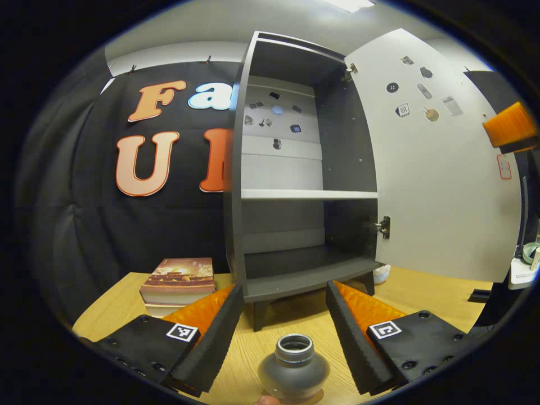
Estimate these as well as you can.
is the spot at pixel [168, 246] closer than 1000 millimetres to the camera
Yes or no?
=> yes
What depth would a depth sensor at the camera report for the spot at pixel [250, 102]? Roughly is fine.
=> The camera is 584 millimetres from the spot at pixel [250, 102].
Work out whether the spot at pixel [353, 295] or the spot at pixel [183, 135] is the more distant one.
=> The spot at pixel [183, 135] is deeper.
